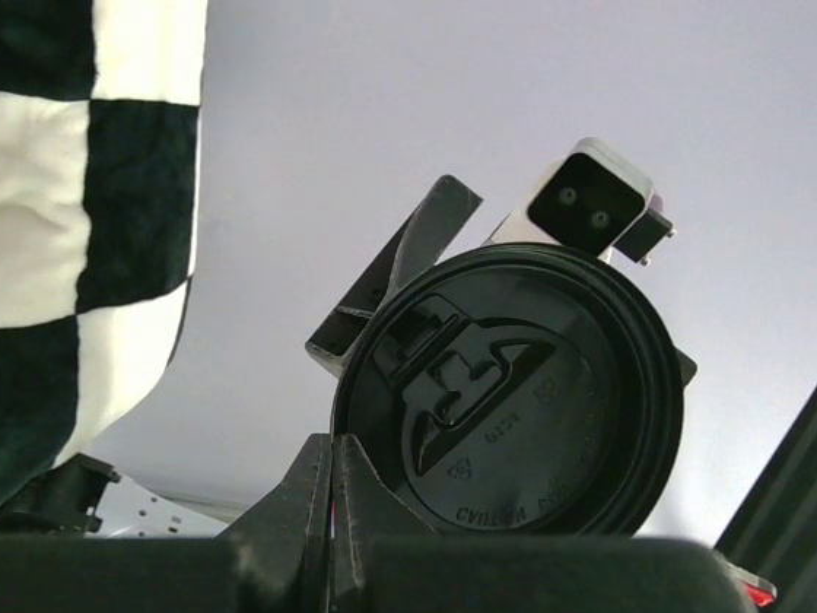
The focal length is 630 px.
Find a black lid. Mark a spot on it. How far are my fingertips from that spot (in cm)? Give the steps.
Where the fingertips would meet: pixel (333, 436), depth: about 14.9 cm
Black lid: pixel (509, 407), depth: about 16.2 cm
Ahead = object depth - fingertip depth = 16.2 - 14.9 = 1.3 cm
Right of the fingertips: about 4.5 cm
Down from the fingertips: about -0.6 cm
Straight-line distance = sqrt(ahead^2 + right^2 + down^2) = sqrt(1.3^2 + 4.5^2 + (-0.6)^2) = 4.7 cm
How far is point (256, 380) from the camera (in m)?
0.834
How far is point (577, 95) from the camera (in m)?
0.659
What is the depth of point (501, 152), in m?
0.689
